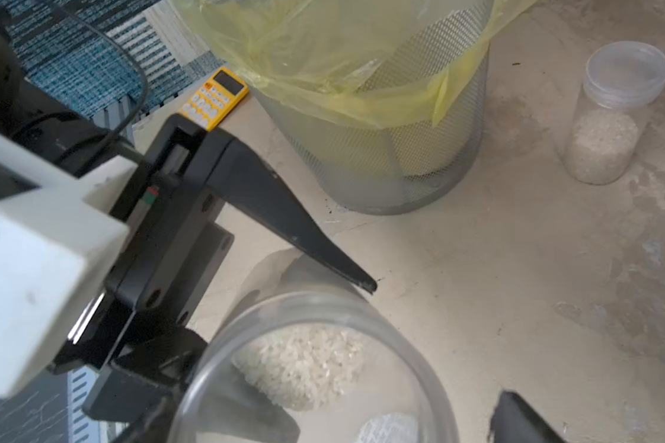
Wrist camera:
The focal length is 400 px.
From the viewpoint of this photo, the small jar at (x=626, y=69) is 31.1 centimeters away.
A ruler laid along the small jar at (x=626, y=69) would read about 12.4 centimeters.
